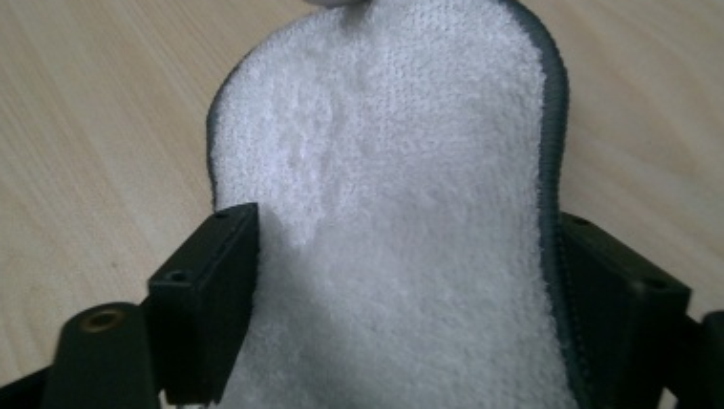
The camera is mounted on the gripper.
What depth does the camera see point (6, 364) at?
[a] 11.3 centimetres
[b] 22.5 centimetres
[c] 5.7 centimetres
a
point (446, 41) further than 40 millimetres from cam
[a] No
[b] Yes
b
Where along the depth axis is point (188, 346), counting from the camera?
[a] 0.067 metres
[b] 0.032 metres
a
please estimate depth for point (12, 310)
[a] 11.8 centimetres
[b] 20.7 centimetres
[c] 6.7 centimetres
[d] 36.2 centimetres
a
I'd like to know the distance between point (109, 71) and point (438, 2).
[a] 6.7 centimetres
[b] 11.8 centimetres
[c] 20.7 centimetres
b
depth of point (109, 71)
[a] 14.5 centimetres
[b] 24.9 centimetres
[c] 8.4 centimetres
a
